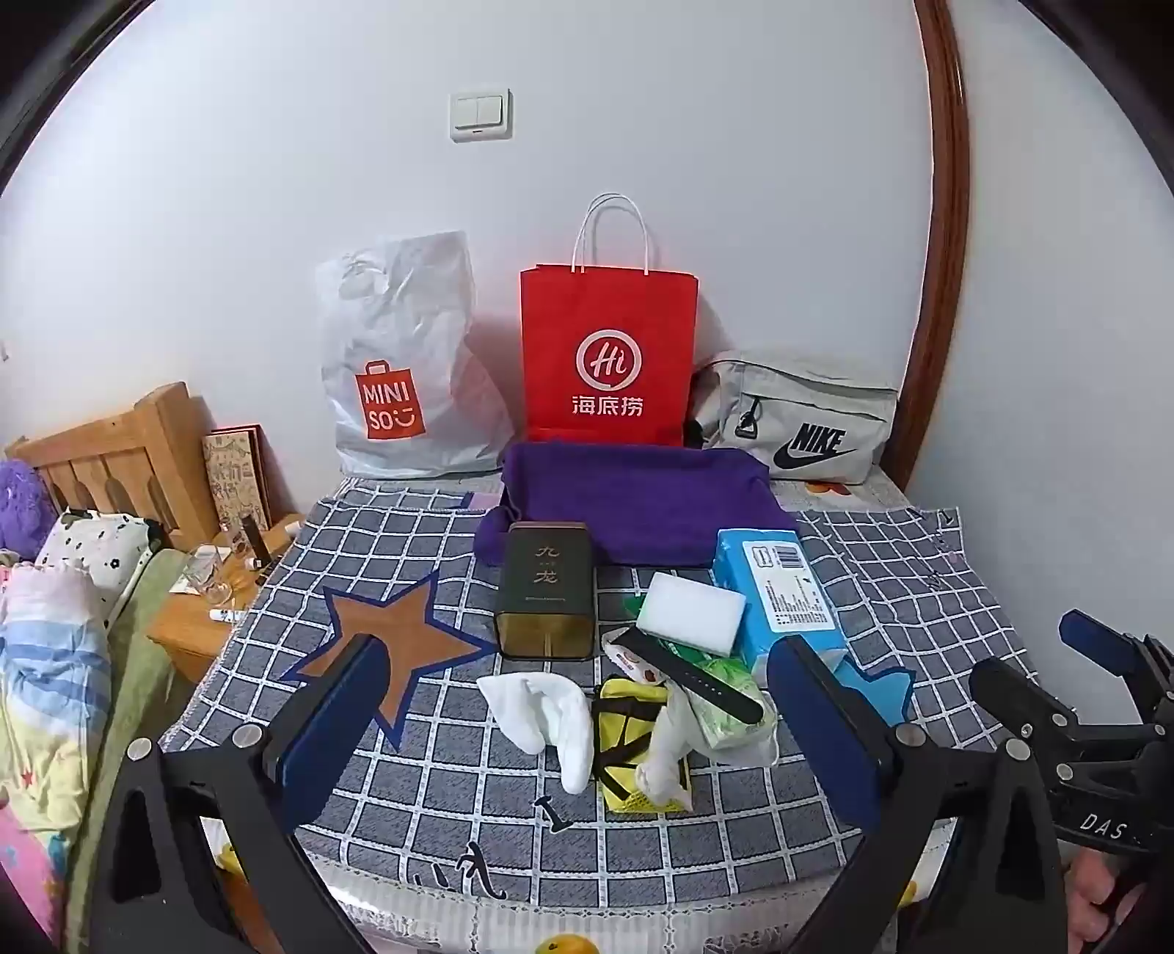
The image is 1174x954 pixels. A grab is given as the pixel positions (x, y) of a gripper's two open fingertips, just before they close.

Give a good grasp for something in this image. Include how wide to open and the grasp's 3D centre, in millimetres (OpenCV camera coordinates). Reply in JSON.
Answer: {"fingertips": [[474, 714], [597, 717]], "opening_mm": 89, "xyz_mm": [-32, 149, 302]}

